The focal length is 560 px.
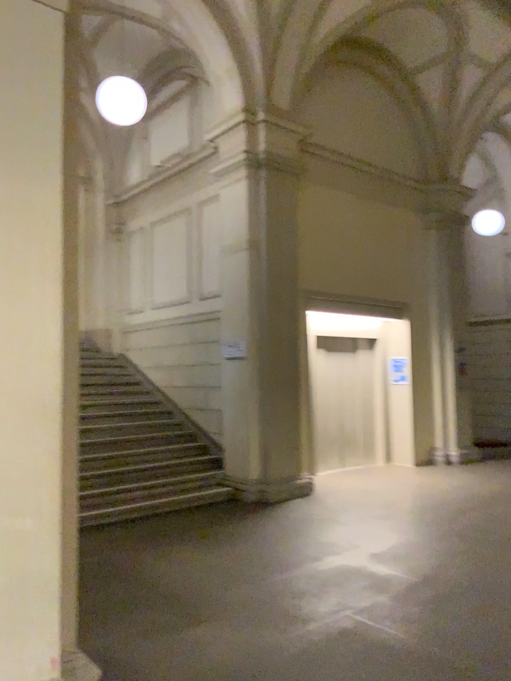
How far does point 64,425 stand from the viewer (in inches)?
93.4

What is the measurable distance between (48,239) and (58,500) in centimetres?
109

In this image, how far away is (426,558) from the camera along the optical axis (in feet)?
14.8

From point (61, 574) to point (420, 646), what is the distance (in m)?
2.00

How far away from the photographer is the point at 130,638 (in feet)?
10.5

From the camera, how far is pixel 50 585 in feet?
7.60

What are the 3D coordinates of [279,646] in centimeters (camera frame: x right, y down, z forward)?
(13, 169, 309)

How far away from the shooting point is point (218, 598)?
3.76 meters

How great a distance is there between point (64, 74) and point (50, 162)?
0.42 m

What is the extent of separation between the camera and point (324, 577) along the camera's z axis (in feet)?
13.5

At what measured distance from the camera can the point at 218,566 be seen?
434 cm

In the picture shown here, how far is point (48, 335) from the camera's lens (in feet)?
7.73

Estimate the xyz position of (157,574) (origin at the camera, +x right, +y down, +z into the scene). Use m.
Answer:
(-0.74, 1.75, 4.19)

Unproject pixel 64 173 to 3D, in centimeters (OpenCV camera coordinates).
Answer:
(-83, -72, 244)

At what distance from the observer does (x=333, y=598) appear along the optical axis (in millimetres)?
3758
